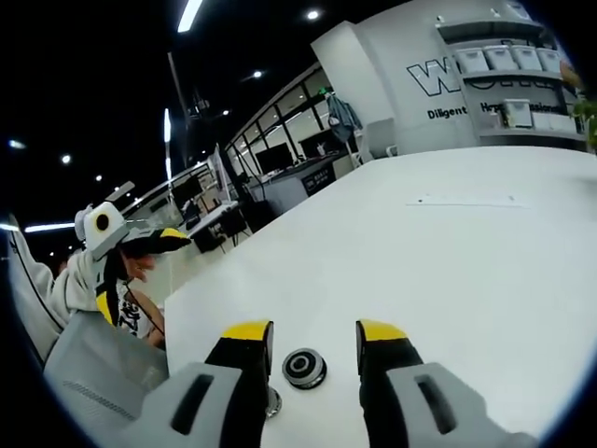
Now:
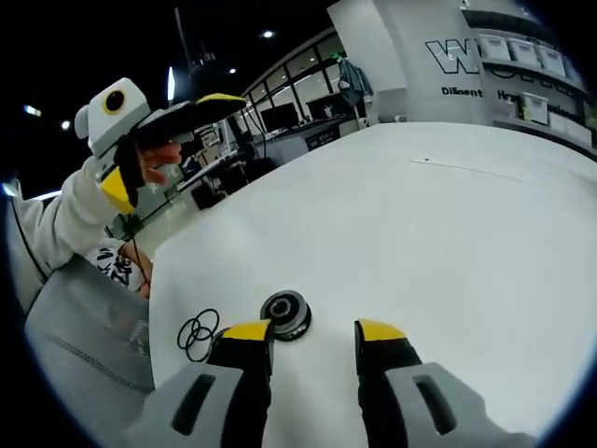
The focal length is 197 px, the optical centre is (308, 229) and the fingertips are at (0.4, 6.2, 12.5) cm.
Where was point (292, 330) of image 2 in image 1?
[310, 381]
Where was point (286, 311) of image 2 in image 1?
[305, 366]
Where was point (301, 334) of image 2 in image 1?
[318, 384]
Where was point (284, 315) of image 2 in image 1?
[303, 369]
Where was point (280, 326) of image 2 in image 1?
[299, 378]
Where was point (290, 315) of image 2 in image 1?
[308, 370]
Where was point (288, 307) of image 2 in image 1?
[306, 363]
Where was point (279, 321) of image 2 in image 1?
[298, 375]
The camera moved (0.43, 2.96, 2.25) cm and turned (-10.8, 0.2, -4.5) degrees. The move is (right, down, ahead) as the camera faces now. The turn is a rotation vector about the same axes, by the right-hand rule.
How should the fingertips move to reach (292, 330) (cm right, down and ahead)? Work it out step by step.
In image 1: (310, 381)
Lens distortion: too large to triangulate
Depth by eye: about 13.6 cm
Right of the camera: about -1.2 cm
Down from the camera: about 7.7 cm
From the fingertips = (right, down, depth) - fingertips = (-1.2, 7.7, 13.6) - (0.4, 6.2, 12.5) = (-1.6, 1.5, 1.1) cm
Between the fingers? maybe
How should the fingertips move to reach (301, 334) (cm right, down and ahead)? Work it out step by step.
In image 1: (318, 384)
Lens distortion: too large to triangulate
Depth by eye: about 14.0 cm
Right of the camera: about -0.6 cm
Down from the camera: about 8.3 cm
From the fingertips = (right, down, depth) - fingertips = (-0.6, 8.3, 14.0) - (0.4, 6.2, 12.5) = (-1.0, 2.1, 1.5) cm
Between the fingers? no
